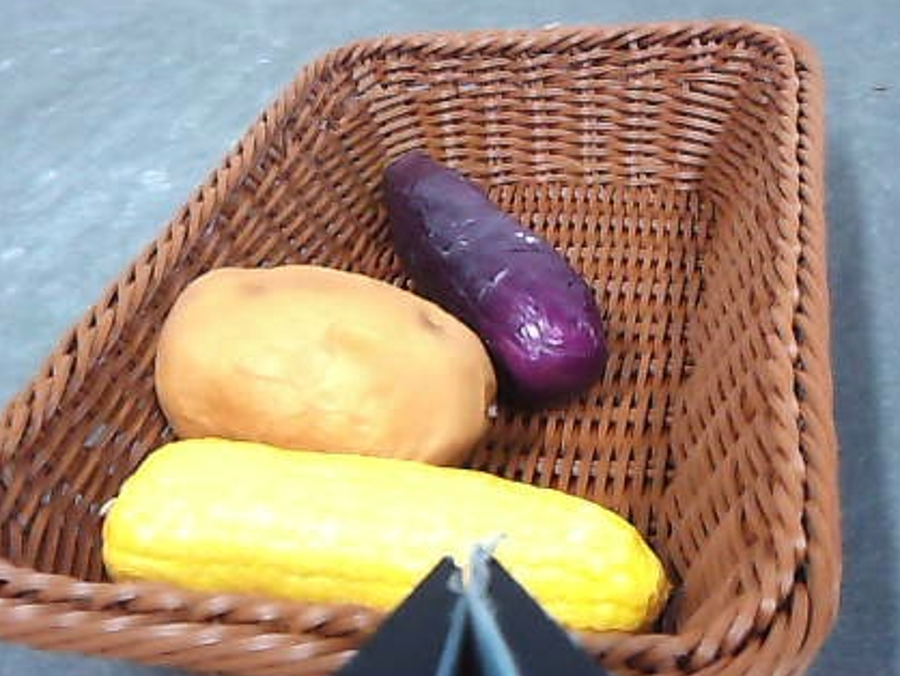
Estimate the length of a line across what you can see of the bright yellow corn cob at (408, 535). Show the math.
Physical size: about 12.6 cm
Edges: (110, 505), (660, 562)
Apparent size = sqrt((660 - 110)^2 + (562 - 505)^2) = 553 px
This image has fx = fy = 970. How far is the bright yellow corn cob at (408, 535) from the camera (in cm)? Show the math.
Depth = focal length * physical size / apparent size = 970 * 12.6 / 553 = 22.1 cm
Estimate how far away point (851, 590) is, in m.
0.246
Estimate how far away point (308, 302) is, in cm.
24.5
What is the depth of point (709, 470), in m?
0.233
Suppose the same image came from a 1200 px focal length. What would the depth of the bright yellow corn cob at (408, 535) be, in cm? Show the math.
Depth = focal length * physical size / apparent size = 1200 * 12.6 / 553 = 27.3 cm
